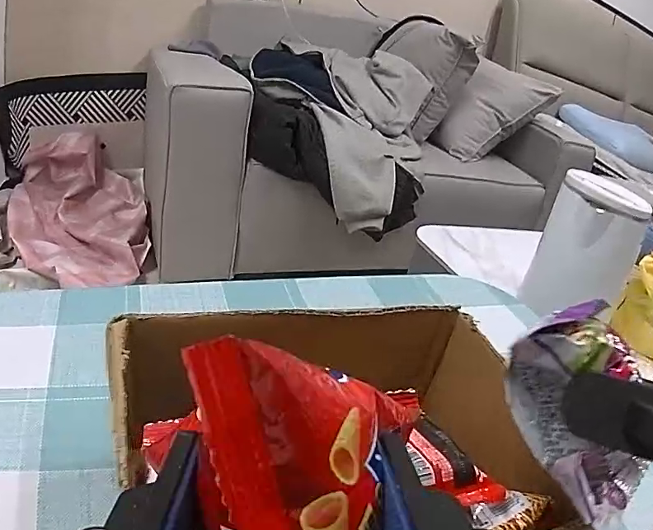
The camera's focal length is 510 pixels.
farther from camera (point (335, 197) vs point (173, 9)) - Point (173, 9)
point (425, 19) ↔ point (393, 338) distance - 1.87 meters
depth reading for point (425, 19) - 1.83 meters
estimated depth of point (361, 105) - 1.60 meters
Euclidean distance point (361, 105) to point (65, 6) - 1.25 meters
